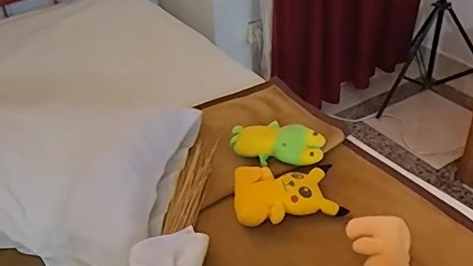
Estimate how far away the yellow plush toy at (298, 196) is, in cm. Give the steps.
Edges: (234, 210), (348, 210)
True size ~ 21.5 cm
Size in the image = 348 - 234 = 114 px
Focal length ~ 500 px
Distance from the camera = focal length * true size / size in the image = 500 * 21.5 / 114 = 94.3 cm
